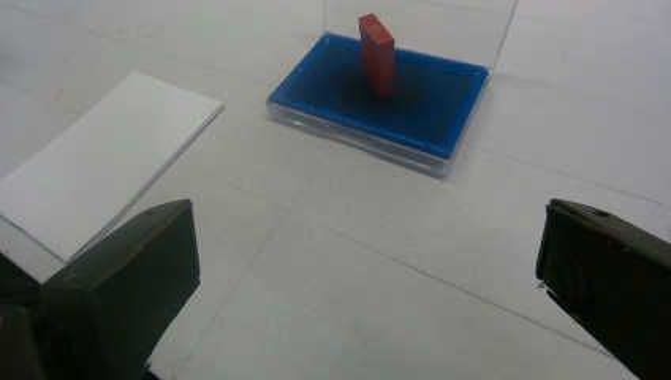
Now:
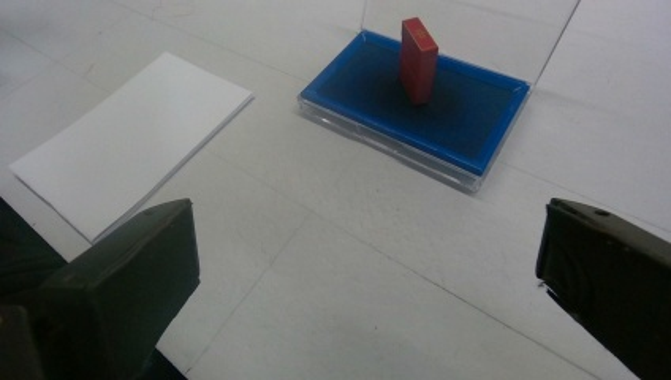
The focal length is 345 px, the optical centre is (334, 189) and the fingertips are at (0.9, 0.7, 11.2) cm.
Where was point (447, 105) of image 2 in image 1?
[410, 95]
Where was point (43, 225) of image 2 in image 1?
[16, 252]
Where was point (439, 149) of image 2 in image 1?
[406, 138]
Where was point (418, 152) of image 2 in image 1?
[388, 143]
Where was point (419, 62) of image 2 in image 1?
[378, 56]
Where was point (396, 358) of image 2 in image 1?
[379, 344]
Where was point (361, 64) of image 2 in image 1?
[326, 65]
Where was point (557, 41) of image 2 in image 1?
[508, 28]
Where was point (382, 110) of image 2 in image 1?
[348, 106]
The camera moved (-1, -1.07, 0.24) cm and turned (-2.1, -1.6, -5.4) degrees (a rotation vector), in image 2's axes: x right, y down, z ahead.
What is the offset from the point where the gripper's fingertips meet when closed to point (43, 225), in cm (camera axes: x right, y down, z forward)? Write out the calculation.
In image 1: (16, 252)
Lens distortion: small
Without the rotation = (16, 252) rotated by (2.1, 1.6, 5.4) degrees = (31, 209)
Shift in y = 209 - 225 = -16 px
Pixels from centre = 209 - 189 = 20 px
Depth = (focal length * move down - pixels from centre * move ahead) / shift = (345 * (-1.07) - 20 * 0.24) / (-16) = (-369.15 - 4.8) / (-16) = -373.95 / (-16) = 23.4 cm
Right of the camera ≈ -20.0 cm
Down from the camera ≈ 2.5 cm
From the fingertips = (right, down, depth) - fingertips = (-20.0, 2.5, 23.4) - (0.9, 0.7, 11.2) = (-20.9, 1.8, 12.2) cm
Between the fingers? no
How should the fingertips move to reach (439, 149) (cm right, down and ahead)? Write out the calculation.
In image 1: (406, 138)
Lens distortion: small
Without the rotation = (406, 138) rotated by (2.1, 1.6, 5.4) degrees = (422, 132)
Shift in x = 422 - 439 = -17 px
Pixels from centre = 422 - 334 = 88 px
Depth = (focal length * move right - pixels from centre * move ahead) / shift = (345 * (-1) - 88 * 0.24) / (-17) = (-345 - 21.12) / (-17) = -366.12 / (-17) = 21.5 cm
Right of the camera = (x - centre x) * depth / focal length = (439 - 334) * 21.5 / 345 = 6.5 cm
Down from the camera = (y - centre y) * depth / focal length = (149 - 189) * 21.5 / 345 = -2.5 cm
From the fingertips = (right, down, depth) - fingertips = (6.5, -2.5, 21.5) - (0.9, 0.7, 11.2) = (5.6, -3.2, 10.3) cm
Between the fingers? no
